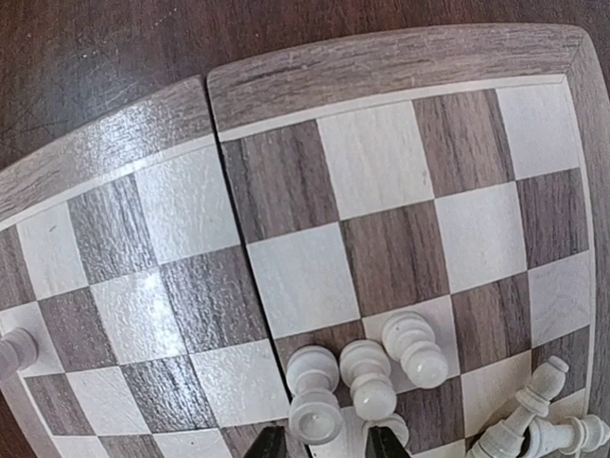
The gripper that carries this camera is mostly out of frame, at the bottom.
### After going 1 cm forward, am I still short of the small pawn at (403, 329)?
Yes

### Give the two-axis move, ignoring depth, that centers the gripper on the small pawn at (403, 329). Measure in centimetres.
right by 2.3; up by 2.5

